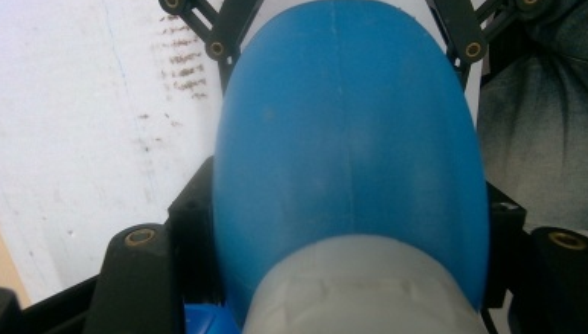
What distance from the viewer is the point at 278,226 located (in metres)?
0.071

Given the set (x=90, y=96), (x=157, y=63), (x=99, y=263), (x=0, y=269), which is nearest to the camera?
(x=157, y=63)

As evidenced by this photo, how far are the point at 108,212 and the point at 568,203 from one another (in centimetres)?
50.4

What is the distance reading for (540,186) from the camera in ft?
1.207

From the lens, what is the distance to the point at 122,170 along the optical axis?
0.328 meters

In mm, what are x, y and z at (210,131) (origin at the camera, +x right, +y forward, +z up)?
(-75, 300, 32)

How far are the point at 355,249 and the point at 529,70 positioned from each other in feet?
1.495

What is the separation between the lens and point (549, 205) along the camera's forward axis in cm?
37.0

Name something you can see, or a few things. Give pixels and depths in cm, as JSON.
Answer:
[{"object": "bottle", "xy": [349, 147], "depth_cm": 7.1}]

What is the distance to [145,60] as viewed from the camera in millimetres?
286

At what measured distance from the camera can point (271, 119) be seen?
75 mm

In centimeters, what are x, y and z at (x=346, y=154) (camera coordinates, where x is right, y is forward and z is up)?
(1.1, 7.1, 0.3)

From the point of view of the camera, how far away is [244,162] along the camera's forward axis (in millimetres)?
76

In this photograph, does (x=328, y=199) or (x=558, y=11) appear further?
(x=558, y=11)

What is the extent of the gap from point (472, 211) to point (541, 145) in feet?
1.247

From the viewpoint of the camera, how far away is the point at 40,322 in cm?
6.7

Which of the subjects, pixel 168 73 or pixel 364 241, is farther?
pixel 168 73

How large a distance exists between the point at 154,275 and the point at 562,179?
0.439 m
